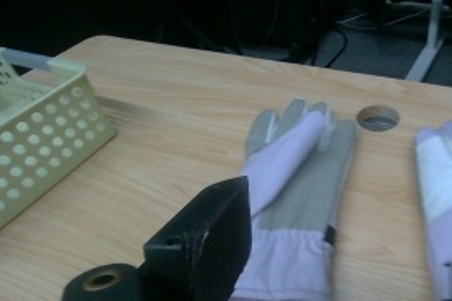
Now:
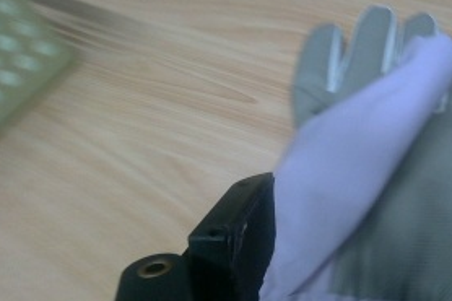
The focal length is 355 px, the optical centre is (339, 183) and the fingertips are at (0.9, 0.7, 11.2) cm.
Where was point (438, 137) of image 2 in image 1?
[320, 162]
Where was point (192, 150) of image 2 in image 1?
[188, 179]
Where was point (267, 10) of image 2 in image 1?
[236, 102]
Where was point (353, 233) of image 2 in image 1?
[270, 203]
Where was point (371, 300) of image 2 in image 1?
[277, 230]
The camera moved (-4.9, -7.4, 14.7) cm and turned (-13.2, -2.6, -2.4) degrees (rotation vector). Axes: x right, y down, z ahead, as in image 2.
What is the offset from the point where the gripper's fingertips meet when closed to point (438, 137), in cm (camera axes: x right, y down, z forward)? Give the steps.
Same point in image 1: (320, 162)
Lens distortion: small
Without the rotation = (320, 162) rotated by (13.2, 2.6, 2.4) degrees = (338, 77)
Shift in x = 338 - 438 = -100 px
Pixels from centre = 338 - 339 = -1 px
Depth = (focal length * move right - pixels from centre * move ahead) / shift = (355 * (-4.9) - (-1) * 14.7) / (-100) = (-1739.5 - (-14.7)) / (-100) = -1724.8 / (-100) = 17.2 cm
Right of the camera = (x - centre x) * depth / focal length = (438 - 339) * 17.2 / 355 = 4.8 cm
Down from the camera = (y - centre y) * depth / focal length = (137 - 183) * 17.2 / 355 = -2.2 cm
Offset = (right, down, depth) - fingertips = (4.8, -2.2, 17.2) - (0.9, 0.7, 11.2) = (3.9, -2.9, 6.0) cm
If I closed now, would that point be between the fingertips? no
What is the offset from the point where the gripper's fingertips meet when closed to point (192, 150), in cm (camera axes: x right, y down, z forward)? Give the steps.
Same point in image 1: (188, 179)
Lens distortion: small
Without the rotation = (188, 179) rotated by (13.2, 2.6, 2.4) degrees = (204, 90)
Shift in y = 90 - 150 = -60 px
Pixels from centre = 90 - 183 = -93 px
Depth = (focal length * move down - pixels from centre * move ahead) / shift = (355 * (-7.4) - (-93) * 14.7) / (-60) = (-2627 - (-1367.1)) / (-60) = -1259.9 / (-60) = 21.0 cm
Right of the camera = (x - centre x) * depth / focal length = (192 - 339) * 21.0 / 355 = -8.7 cm
Down from the camera = (y - centre y) * depth / focal length = (150 - 183) * 21.0 / 355 = -2.0 cm
Offset = (right, down, depth) - fingertips = (-8.7, -2.0, 21.0) - (0.9, 0.7, 11.2) = (-9.6, -2.7, 9.8) cm
If I closed now, would that point be between the fingertips? no
